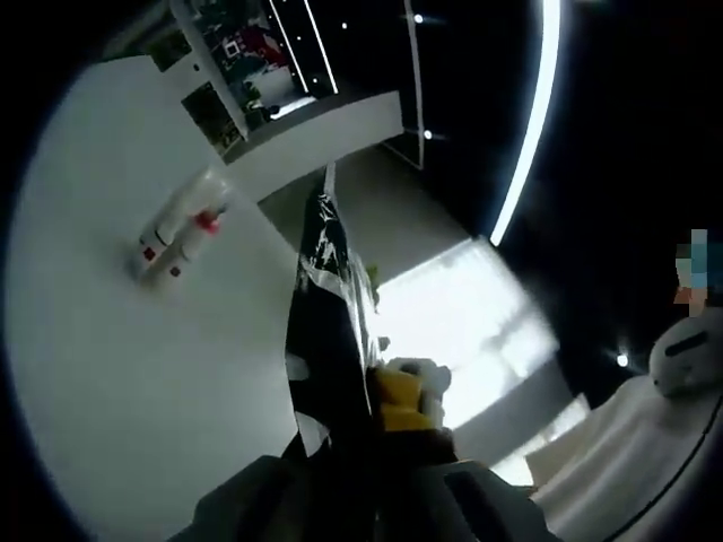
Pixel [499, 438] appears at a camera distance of 1897 millimeters.
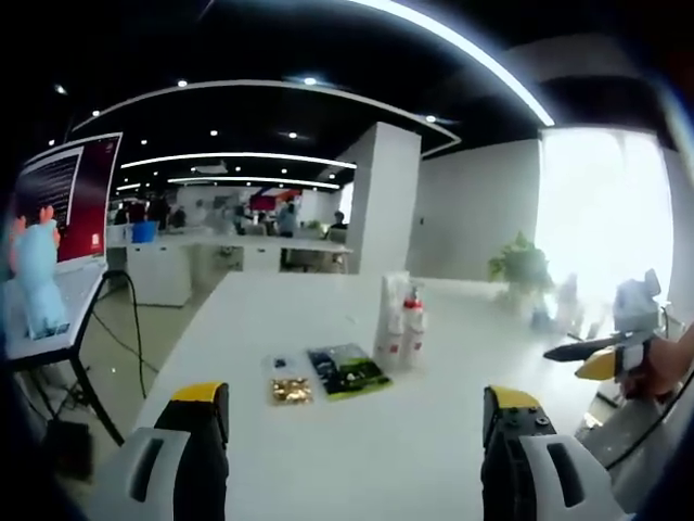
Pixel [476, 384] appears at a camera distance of 373 millimeters.
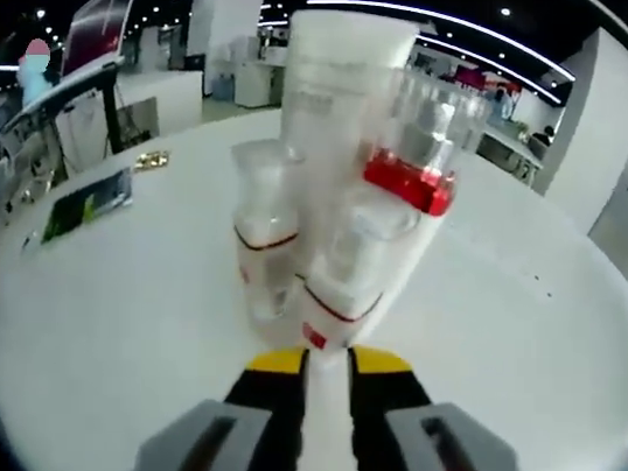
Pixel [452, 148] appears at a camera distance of 75 millimeters.
